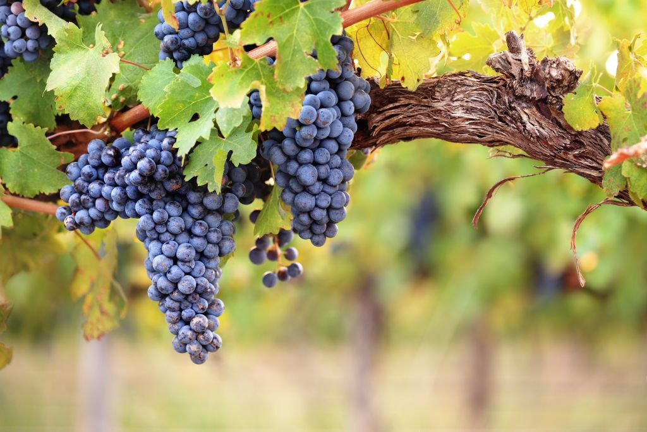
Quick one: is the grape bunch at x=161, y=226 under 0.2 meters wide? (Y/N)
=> Y
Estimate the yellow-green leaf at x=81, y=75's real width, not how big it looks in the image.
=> About 0.073 meters
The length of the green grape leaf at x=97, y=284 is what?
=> About 0.101 meters
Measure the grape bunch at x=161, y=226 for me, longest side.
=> About 0.177 meters
